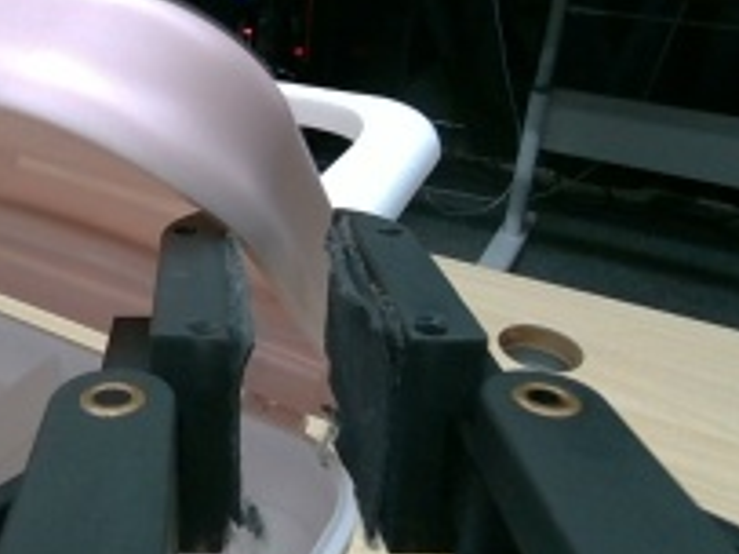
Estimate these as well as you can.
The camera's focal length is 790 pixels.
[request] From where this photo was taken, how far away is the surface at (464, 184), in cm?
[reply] I'd say 234.3 cm.
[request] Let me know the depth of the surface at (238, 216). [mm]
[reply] About 100 mm.
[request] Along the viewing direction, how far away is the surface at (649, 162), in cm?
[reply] Roughly 190.1 cm.
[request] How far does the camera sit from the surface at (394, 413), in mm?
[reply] Depth: 80 mm.
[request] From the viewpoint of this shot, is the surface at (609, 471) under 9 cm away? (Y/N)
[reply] Y
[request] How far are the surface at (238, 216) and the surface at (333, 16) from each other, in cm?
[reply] 227.3 cm
